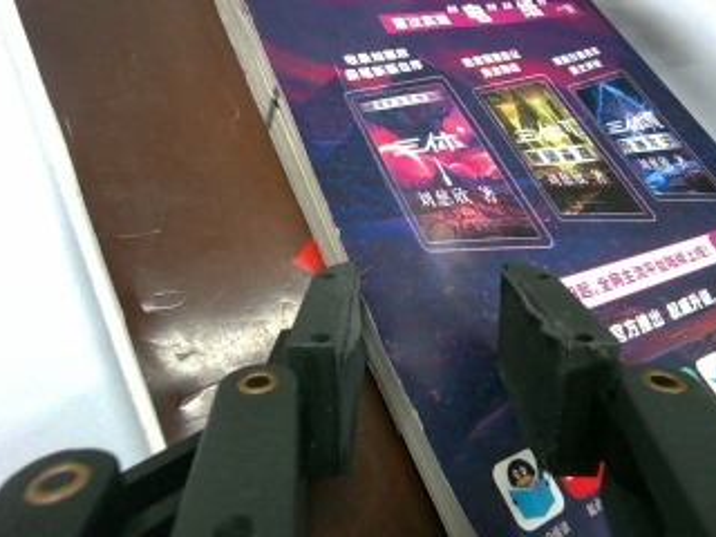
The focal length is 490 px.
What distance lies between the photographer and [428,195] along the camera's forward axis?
13.1 cm

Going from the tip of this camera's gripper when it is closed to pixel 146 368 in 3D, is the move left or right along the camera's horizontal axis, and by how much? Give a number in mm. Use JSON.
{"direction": "left", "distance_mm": 60}

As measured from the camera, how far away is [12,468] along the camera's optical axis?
0.293 ft

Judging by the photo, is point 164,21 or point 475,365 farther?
point 164,21

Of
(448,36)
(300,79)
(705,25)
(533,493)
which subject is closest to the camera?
(533,493)

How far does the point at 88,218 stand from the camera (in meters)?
0.117

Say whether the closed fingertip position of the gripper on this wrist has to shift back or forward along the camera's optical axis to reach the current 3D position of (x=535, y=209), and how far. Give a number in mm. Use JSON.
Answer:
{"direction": "forward", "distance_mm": 28}

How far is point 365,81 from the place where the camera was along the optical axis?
0.149 metres

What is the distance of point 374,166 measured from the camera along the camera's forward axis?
13.1cm

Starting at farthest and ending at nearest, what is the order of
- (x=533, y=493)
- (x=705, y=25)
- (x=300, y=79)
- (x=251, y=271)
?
(x=705, y=25), (x=300, y=79), (x=251, y=271), (x=533, y=493)

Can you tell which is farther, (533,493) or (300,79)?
(300,79)

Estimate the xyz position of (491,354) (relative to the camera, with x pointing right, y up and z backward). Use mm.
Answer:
(28, -18, -100)

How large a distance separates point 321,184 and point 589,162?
0.097 m

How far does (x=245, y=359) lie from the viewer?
4.17 inches

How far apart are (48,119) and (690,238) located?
7.65 inches

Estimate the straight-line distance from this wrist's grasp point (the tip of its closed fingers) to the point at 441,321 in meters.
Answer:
0.006

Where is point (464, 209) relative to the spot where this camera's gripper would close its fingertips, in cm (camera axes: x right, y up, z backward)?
(1.2, 2.4, -2.0)

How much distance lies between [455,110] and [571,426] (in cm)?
11.4

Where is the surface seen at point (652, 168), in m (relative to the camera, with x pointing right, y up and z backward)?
(0.107, 0.036, -0.169)

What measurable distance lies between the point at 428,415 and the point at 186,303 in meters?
0.057

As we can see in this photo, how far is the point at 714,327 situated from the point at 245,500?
0.146m

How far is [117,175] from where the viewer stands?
0.395 feet

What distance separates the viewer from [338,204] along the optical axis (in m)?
0.120

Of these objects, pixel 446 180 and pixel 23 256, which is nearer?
pixel 23 256

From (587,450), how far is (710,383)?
0.078m

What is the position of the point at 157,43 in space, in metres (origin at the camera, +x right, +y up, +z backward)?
(-0.059, 0.067, -0.148)

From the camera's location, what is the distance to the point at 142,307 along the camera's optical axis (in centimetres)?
10.6
